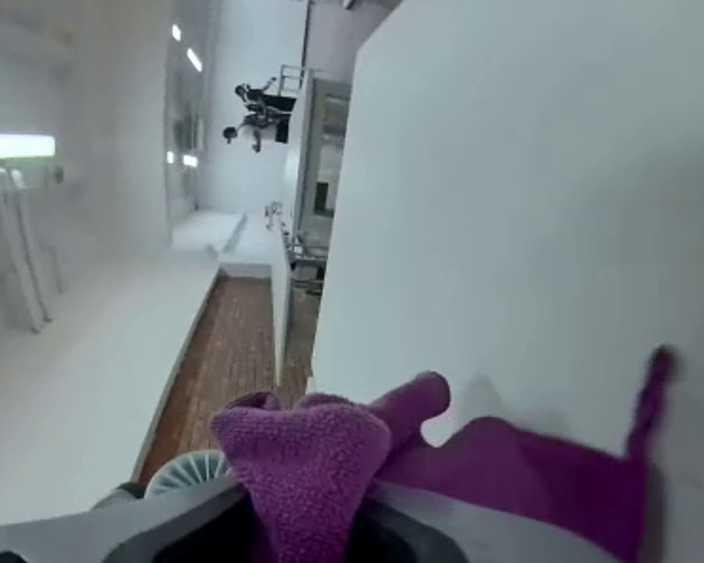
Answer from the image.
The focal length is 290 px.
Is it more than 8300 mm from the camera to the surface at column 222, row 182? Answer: no
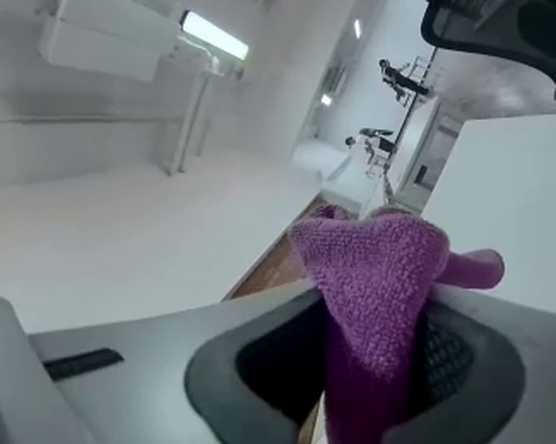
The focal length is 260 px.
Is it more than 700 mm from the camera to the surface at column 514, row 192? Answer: no
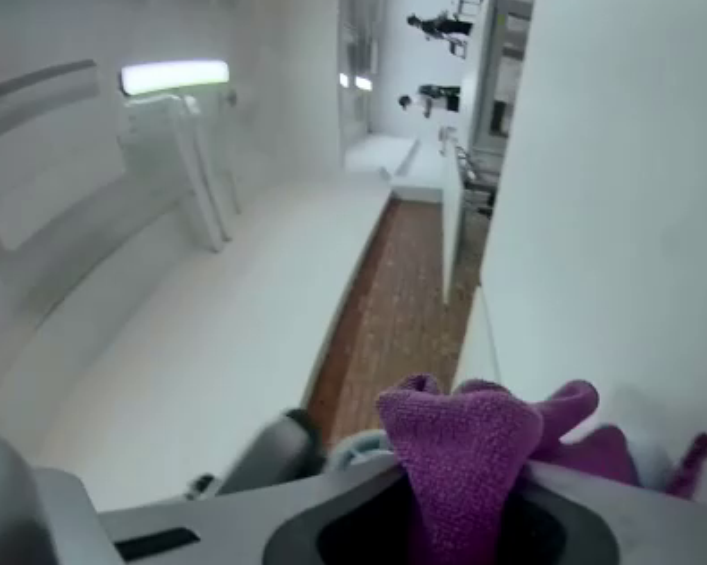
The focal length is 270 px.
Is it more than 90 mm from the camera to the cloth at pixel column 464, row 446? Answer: no
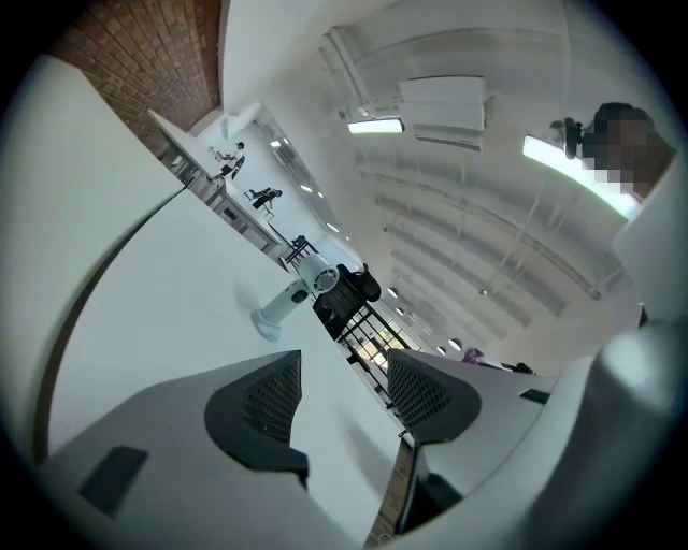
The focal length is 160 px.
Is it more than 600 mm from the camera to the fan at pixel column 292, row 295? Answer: no
